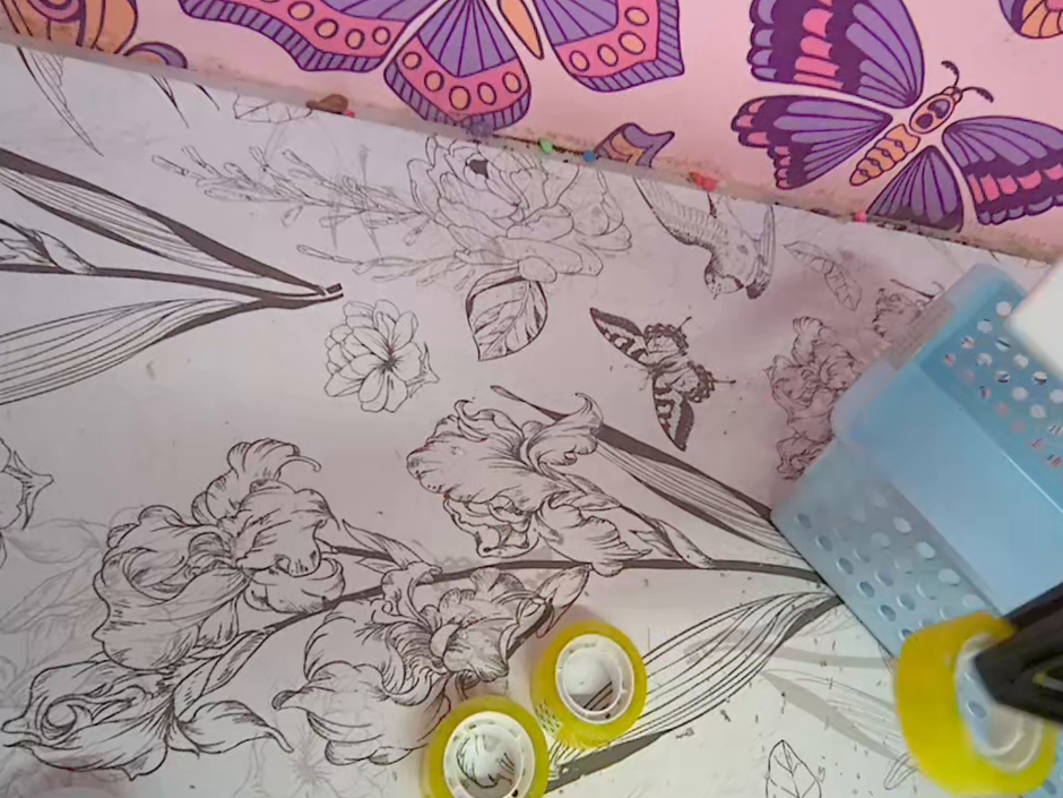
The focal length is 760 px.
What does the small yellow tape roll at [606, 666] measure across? 49 mm
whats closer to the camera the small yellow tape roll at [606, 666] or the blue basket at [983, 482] The small yellow tape roll
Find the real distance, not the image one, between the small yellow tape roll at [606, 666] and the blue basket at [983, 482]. 291 mm
